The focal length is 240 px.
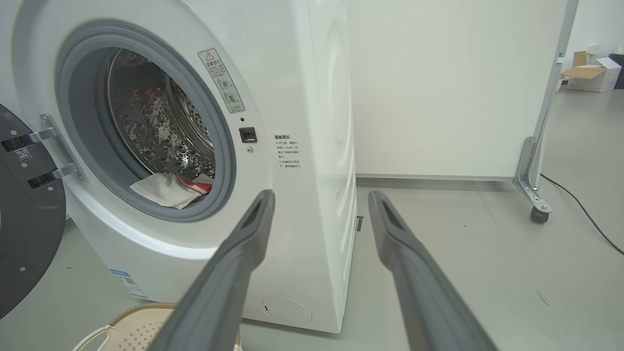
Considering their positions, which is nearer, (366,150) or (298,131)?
(298,131)

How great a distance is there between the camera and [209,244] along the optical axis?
1.547 feet

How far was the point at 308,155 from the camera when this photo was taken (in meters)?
0.306

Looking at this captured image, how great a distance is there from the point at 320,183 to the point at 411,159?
0.695m

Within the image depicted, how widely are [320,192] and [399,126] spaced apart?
64.9 centimetres

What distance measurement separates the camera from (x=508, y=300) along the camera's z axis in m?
0.547

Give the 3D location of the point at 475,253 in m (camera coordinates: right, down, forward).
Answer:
(0.488, 0.182, 0.681)

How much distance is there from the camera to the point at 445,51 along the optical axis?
0.712m

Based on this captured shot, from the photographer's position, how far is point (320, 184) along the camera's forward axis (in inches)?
13.03

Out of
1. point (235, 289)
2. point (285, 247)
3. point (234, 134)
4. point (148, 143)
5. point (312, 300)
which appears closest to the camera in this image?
point (235, 289)

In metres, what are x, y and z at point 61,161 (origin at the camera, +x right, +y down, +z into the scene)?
(-0.476, -0.057, 0.441)

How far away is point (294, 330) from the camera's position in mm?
557

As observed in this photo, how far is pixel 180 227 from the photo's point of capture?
0.468 meters

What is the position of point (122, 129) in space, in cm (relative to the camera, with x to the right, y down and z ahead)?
(-40.5, -13.3, 50.8)

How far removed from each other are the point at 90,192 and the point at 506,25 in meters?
1.136

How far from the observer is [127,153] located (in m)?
0.511

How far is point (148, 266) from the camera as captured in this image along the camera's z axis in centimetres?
53.9

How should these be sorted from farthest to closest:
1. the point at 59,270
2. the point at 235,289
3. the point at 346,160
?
1. the point at 59,270
2. the point at 346,160
3. the point at 235,289

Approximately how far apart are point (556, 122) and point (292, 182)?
1995mm

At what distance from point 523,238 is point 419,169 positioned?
15.36 inches

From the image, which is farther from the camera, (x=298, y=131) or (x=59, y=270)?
(x=59, y=270)

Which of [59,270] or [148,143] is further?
[59,270]

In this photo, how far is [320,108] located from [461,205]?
31.32 inches
